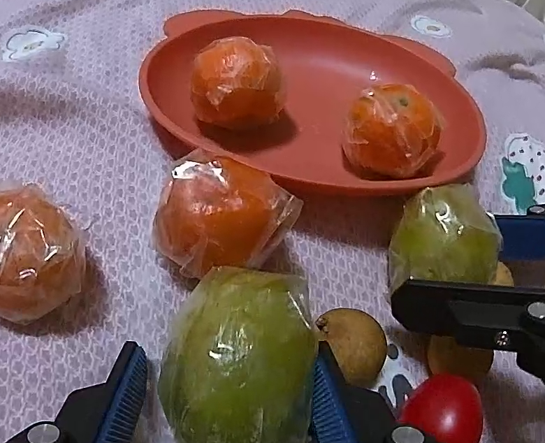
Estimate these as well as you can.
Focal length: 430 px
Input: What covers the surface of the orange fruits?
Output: Clear, crinkled plastic wrap.
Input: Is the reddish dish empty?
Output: No, it has two wrapped orange fruits in it.
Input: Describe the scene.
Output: Several orange and green fruits wrapped in clear plastic sit on and around a reddish-orange dish on a pale patterned cloth. Small brown round items and a shiny red one lie near the bottom right. Dark gripper parts show at the bottom and right edges.
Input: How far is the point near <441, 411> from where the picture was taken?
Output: 11.5cm
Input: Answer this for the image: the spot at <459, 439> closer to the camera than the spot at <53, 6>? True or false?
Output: True
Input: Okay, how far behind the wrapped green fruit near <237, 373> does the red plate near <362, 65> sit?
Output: 13.4cm
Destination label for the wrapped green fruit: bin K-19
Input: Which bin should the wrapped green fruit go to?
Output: It should go to bin K-19.
